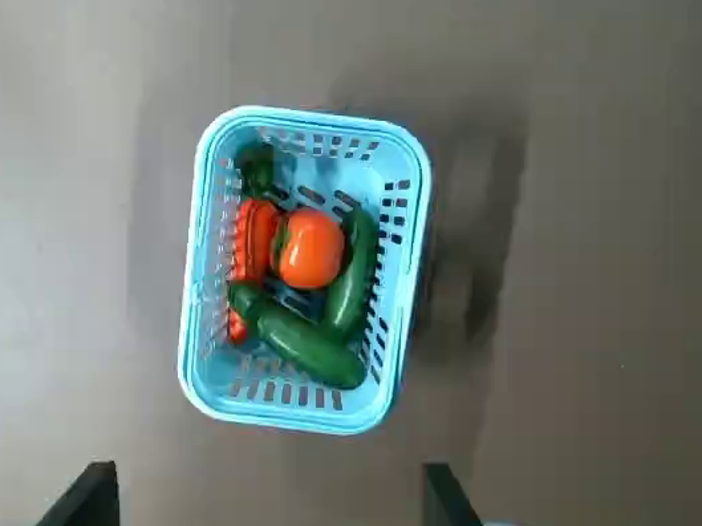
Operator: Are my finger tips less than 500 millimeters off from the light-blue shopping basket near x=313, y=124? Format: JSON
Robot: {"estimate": true}
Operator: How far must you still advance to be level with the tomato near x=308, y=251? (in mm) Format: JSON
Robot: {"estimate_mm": 365}
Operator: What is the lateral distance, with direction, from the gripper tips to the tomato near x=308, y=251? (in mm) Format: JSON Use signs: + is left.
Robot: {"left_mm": -14}
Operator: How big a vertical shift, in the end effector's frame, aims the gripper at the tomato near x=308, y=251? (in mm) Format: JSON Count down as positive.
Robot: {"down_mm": -49}
